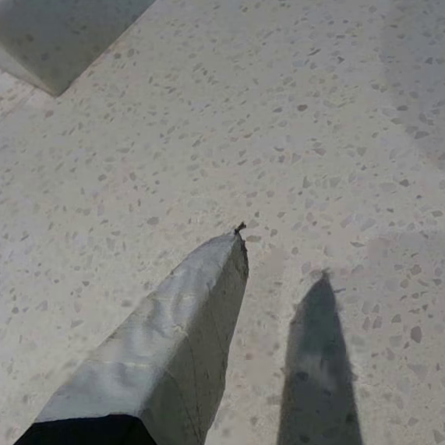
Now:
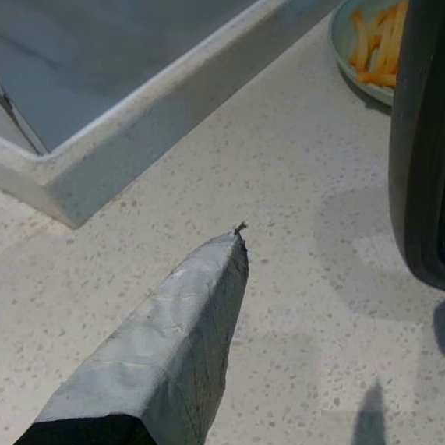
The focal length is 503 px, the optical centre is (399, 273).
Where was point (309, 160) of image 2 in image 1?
out of view
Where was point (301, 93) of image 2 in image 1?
out of view
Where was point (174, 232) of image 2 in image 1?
[177, 83]
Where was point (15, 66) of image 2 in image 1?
out of view
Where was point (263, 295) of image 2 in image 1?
[297, 159]
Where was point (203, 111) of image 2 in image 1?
out of view
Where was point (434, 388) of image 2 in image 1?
out of view
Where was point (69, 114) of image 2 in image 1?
out of view
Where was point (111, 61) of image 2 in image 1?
out of view
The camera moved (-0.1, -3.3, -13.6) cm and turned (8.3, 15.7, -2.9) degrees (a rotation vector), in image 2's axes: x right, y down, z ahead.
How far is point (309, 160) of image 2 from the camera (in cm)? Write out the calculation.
In image 1: out of view, so can't triangulate
Estimated depth: about 37.6 cm
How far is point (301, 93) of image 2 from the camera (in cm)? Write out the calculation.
In image 1: out of view, so can't triangulate
Estimated depth: about 41.9 cm
